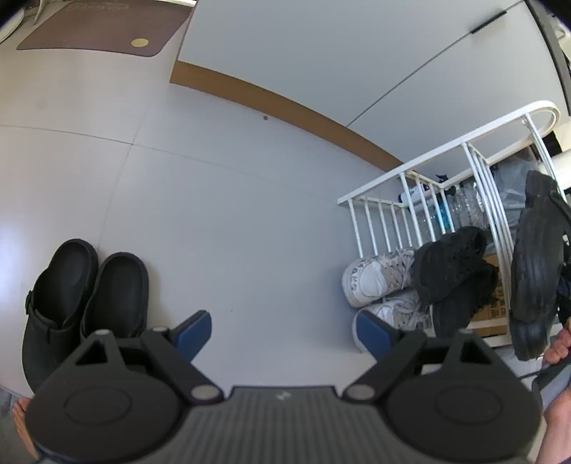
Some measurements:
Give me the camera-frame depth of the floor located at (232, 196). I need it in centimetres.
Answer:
56.1 cm from the camera.
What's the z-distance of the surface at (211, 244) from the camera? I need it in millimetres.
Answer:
Close to 510 mm.
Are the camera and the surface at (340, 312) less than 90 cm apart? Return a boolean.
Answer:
True
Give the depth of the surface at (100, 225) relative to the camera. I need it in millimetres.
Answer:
Its depth is about 406 mm.
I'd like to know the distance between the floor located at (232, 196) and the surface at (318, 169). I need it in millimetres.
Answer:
About 284 mm.
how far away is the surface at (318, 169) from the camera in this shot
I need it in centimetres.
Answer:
71.6 cm or so.
